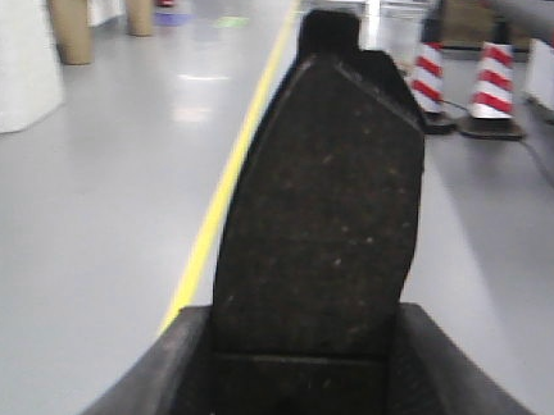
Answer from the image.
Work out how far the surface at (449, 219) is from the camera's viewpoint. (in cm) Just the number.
266.8

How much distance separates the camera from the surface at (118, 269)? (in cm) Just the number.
220.5

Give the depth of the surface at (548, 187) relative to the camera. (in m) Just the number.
3.011

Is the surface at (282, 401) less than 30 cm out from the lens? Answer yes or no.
yes

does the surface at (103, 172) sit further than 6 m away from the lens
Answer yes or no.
no

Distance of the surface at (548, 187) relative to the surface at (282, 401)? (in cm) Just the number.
317.4

